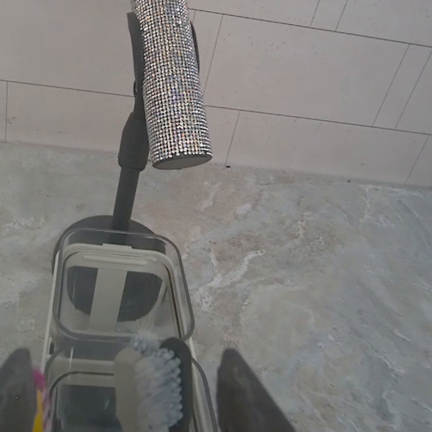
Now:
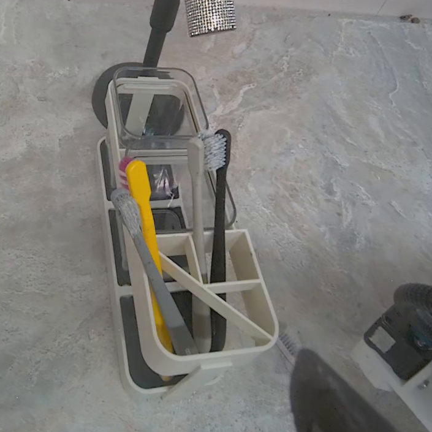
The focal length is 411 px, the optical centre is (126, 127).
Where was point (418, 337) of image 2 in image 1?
out of view
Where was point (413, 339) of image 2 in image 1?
out of view
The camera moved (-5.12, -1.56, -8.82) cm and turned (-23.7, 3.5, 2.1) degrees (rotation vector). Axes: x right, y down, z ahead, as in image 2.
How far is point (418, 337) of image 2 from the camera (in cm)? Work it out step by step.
Same point in image 1: out of view, so can't triangulate
Depth by eye ≈ 26.3 cm
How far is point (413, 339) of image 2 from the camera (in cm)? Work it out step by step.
Same point in image 1: out of view, so can't triangulate
Depth by eye ≈ 26.3 cm
